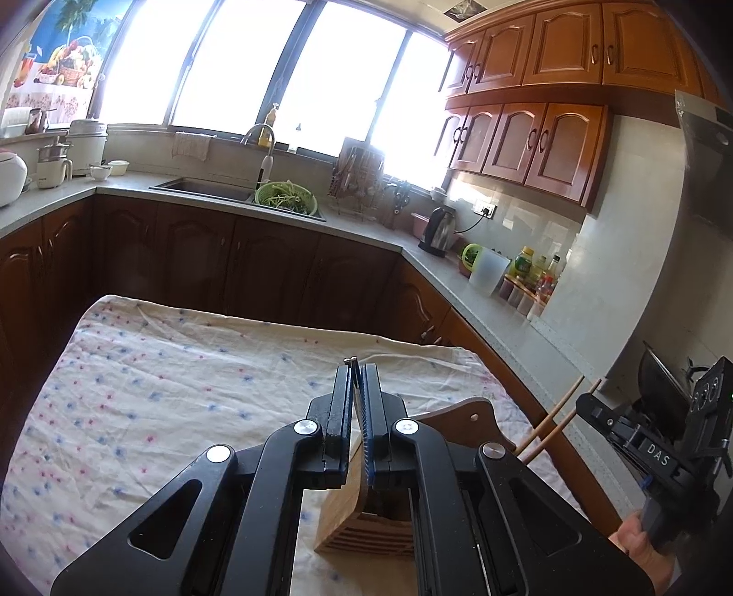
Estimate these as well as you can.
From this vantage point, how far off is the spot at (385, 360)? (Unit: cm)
48.5
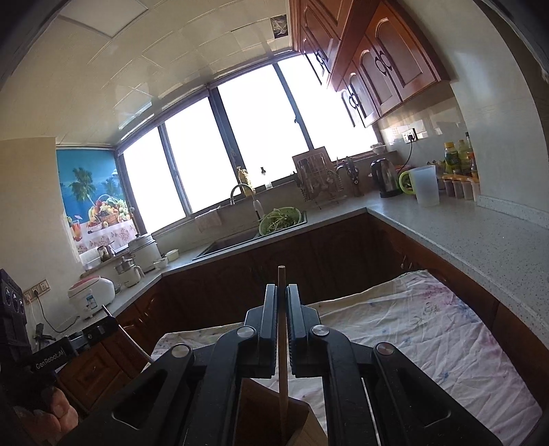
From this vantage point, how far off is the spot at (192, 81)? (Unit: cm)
128.7
